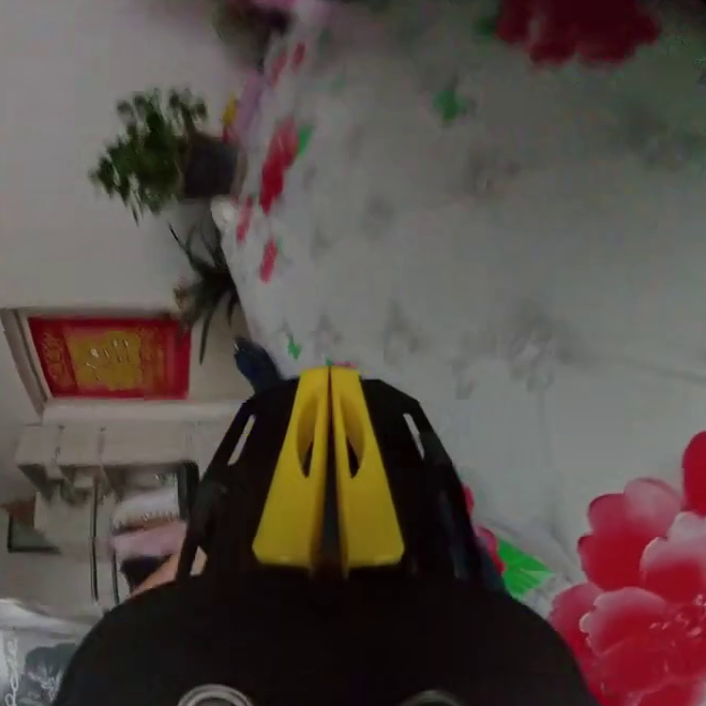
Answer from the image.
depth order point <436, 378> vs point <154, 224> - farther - Point <154, 224>
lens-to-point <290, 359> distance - 0.415 m
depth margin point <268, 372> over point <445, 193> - 0.235 m
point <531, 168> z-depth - 0.153 m
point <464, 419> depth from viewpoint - 0.201 m
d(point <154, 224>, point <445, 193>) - 1.345 m
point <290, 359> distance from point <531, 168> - 0.351 m
